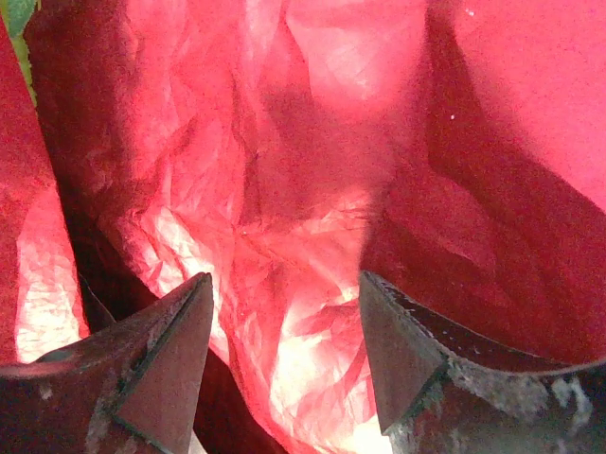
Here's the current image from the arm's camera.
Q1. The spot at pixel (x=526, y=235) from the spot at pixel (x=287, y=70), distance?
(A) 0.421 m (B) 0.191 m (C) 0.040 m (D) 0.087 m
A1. D

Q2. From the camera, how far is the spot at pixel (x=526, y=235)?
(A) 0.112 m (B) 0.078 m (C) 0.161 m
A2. A

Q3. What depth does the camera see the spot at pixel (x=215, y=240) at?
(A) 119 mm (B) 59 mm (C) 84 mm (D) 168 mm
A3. D

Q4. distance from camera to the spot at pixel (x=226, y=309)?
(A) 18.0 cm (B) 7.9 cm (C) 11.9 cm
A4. A

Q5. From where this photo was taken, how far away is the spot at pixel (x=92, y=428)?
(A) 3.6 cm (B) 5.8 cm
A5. B

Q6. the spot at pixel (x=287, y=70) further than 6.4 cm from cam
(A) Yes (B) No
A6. A

